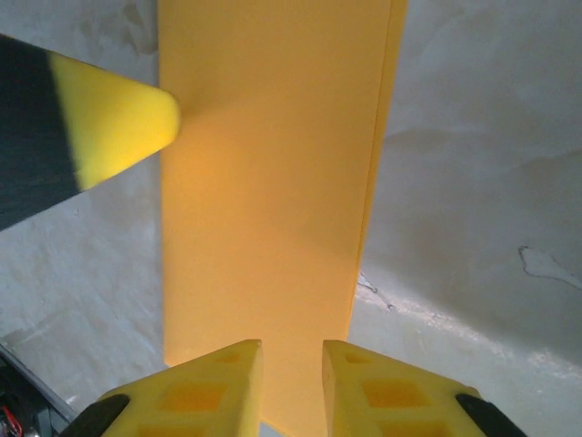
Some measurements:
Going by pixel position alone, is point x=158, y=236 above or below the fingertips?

above

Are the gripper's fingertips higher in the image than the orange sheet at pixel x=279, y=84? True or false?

false

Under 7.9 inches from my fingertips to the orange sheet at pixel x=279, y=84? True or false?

true

